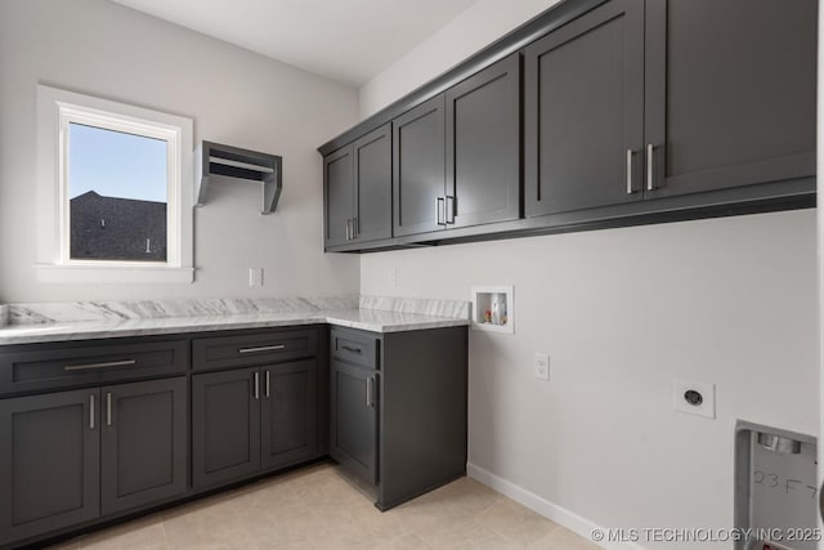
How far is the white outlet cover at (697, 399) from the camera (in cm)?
152.9
